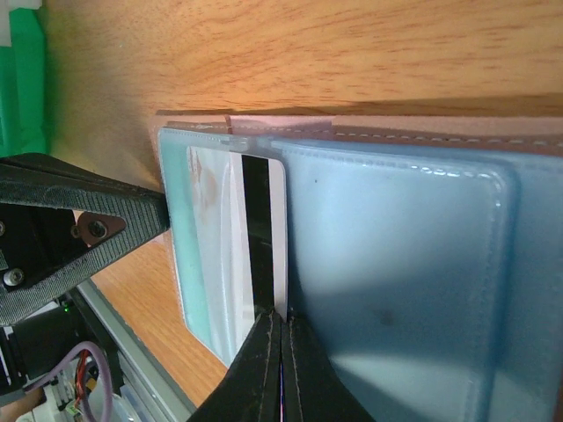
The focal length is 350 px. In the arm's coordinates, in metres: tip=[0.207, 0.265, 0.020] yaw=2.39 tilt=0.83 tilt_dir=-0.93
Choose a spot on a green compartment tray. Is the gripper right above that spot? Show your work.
Green compartment tray: at (22, 61)
Going straight down, the gripper lands at: (314, 311)
Offset right in the picture: about -0.248 m
Offset up in the picture: about 0.084 m
Picture right, in the arm's axes = (cos(yaw), sin(yaw)) = (cos(2.39), sin(2.39)) = (-0.731, 0.683)
Picture up, in the arm's axes = (-sin(yaw), cos(yaw)) = (-0.683, -0.731)
Move = offset right * picture right + offset up * picture up = -0.248 * (-0.731, 0.683) + 0.084 * (-0.683, -0.731) = (0.124, -0.231) m
Target = tip + move = (0.207, 0.265) + (0.124, -0.231) = (0.331, 0.034) m
Length of the move = sqrt(0.124^2 + (-0.231)^2) = 0.262 m
Lined up (within 0.02 m)? 0.262 >= 0.02, so no
